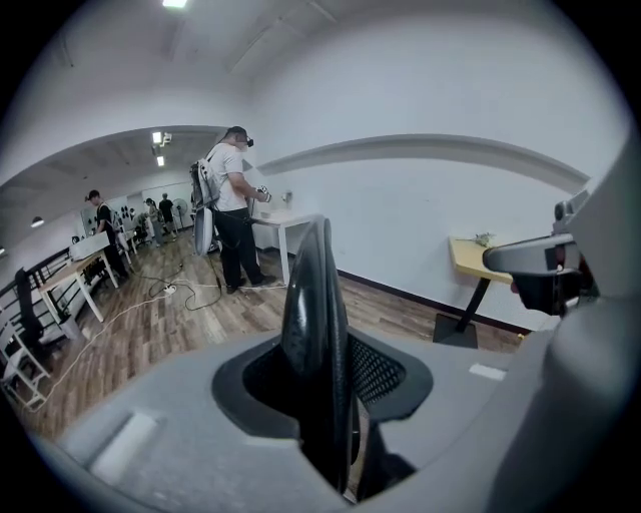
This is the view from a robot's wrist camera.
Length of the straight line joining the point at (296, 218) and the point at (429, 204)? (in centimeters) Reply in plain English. Straight-line distance, the point at (296, 218) to the point at (429, 204): 132 cm.
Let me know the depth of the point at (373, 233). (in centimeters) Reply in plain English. By my estimate, the point at (373, 233) is 152 cm from the camera.
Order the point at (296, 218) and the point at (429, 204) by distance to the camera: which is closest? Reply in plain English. Checking the point at (296, 218) against the point at (429, 204), the one with less depth is the point at (429, 204).
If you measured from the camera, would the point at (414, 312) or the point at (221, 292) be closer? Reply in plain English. Between the point at (414, 312) and the point at (221, 292), the lens is nearest to the point at (414, 312).
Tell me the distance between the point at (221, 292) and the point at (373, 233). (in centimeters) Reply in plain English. The direct distance between the point at (221, 292) and the point at (373, 233) works out to 189 cm.
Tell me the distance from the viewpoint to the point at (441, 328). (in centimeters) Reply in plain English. Measured from the camera, the point at (441, 328) is 102 cm away.
